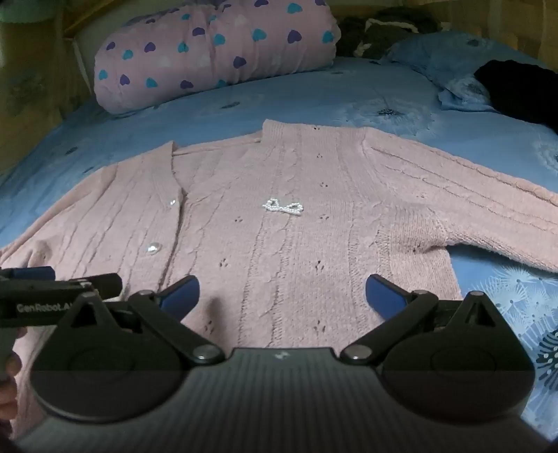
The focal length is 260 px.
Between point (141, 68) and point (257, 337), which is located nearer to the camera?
point (257, 337)

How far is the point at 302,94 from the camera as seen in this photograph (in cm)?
52.6

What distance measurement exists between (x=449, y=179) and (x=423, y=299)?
0.193 m

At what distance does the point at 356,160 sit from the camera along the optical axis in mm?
256

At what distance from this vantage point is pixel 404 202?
194mm

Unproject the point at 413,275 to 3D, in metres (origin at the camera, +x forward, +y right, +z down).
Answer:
(0.147, 0.082, 0.037)

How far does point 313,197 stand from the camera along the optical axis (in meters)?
0.229

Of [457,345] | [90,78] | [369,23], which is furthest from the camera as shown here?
[90,78]

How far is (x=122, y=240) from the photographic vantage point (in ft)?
0.748

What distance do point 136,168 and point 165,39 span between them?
0.575m

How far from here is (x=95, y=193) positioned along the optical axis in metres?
0.320

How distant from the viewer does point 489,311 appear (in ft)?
0.202

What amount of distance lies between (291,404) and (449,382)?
0.106 feet

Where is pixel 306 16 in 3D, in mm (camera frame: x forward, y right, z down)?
(583, 67, -582)

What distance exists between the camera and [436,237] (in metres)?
0.150

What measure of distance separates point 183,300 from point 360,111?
0.386 meters

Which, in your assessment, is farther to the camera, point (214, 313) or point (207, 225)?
point (207, 225)

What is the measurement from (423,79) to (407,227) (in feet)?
1.942

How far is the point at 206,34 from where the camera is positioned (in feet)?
2.016

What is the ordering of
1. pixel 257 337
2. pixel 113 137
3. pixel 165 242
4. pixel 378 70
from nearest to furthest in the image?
pixel 257 337, pixel 165 242, pixel 113 137, pixel 378 70

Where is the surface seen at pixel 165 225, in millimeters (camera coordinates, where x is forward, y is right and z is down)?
(228, -112, 8)

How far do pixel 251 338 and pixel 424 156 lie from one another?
242mm

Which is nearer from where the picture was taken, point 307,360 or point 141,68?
point 307,360
